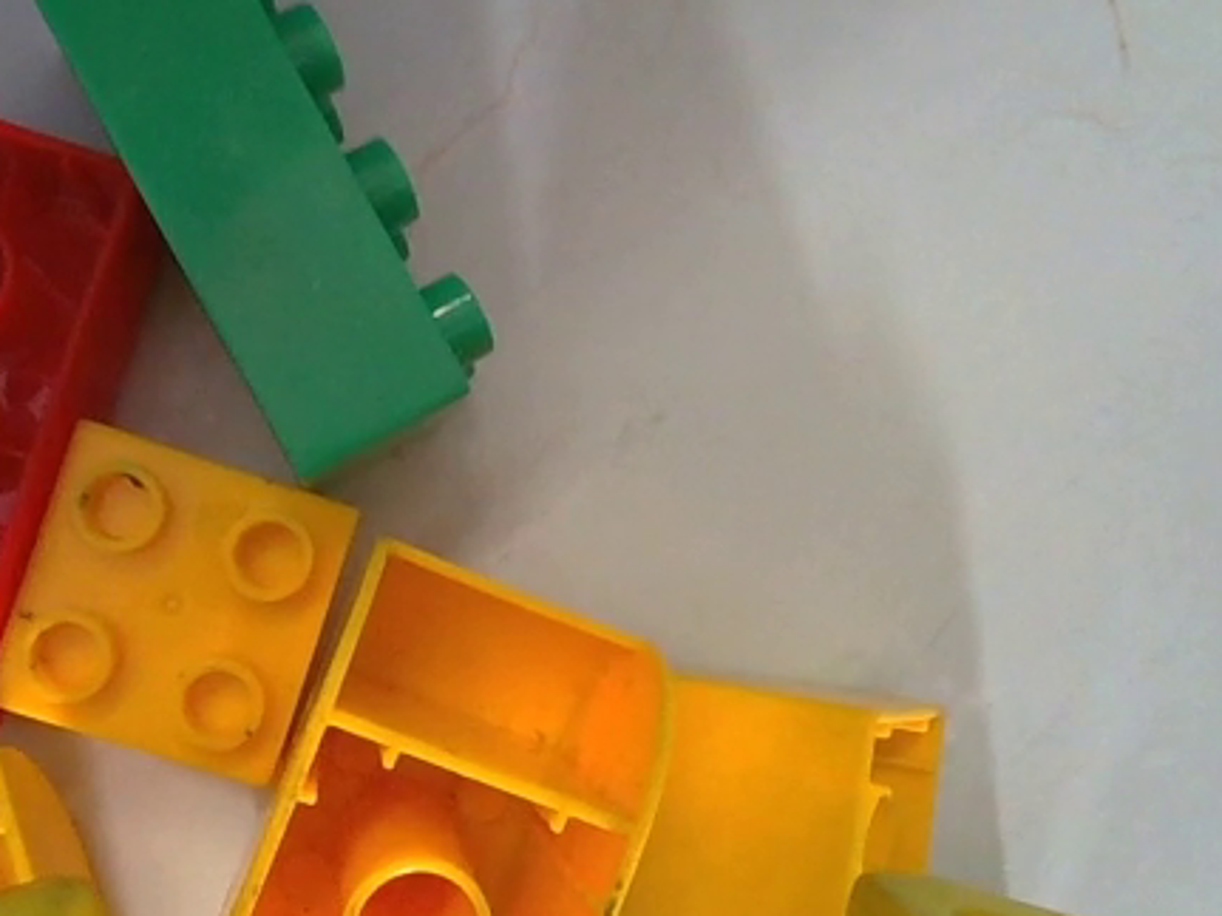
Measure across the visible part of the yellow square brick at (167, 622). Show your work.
Physical span ~ 3.1 cm
Edge pixels: (125, 748), (220, 466)
Apparent span = sqrt((220 - 125)**2 + (748 - 466)**2) = 298 px
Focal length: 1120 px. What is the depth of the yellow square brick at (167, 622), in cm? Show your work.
Depth = focal length * physical span / apparent span = 1120 * 3.1 / 298 = 11.7 cm
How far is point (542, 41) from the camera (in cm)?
14.2
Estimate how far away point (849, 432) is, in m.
0.14
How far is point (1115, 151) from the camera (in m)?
0.15
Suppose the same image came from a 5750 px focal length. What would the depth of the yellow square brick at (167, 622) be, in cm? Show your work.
Depth = focal length * physical span / apparent span = 5750 * 3.1 / 298 = 59.8 cm
